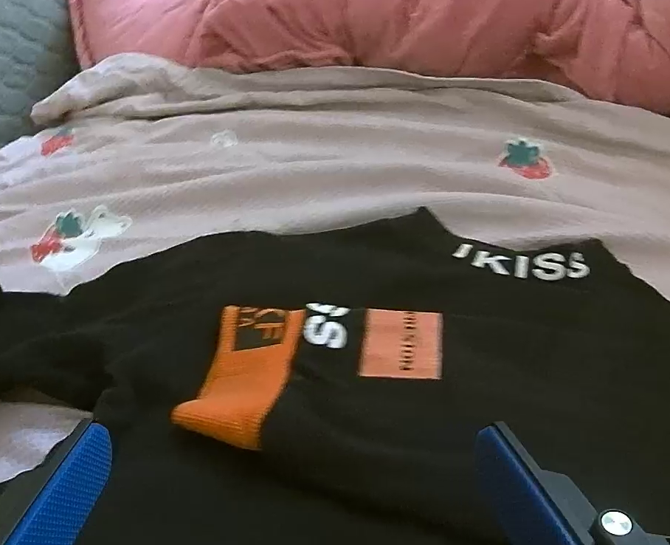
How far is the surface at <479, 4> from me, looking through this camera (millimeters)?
Along the camera's viewing axis, the surface at <479, 4> is 415 mm out.
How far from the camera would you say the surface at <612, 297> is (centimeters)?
From the lens, the surface at <612, 297> is about 25.3 cm away.
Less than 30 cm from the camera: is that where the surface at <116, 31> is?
no
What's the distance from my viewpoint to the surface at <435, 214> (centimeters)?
The z-distance from the camera to the surface at <435, 214> is 32.7 cm.
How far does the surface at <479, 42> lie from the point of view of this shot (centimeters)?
The camera is separated from the surface at <479, 42> by 43.7 cm.
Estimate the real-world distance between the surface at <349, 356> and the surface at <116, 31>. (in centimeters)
Going straight from the surface at <349, 356> to the surface at <116, 31> covers 68.1 cm.
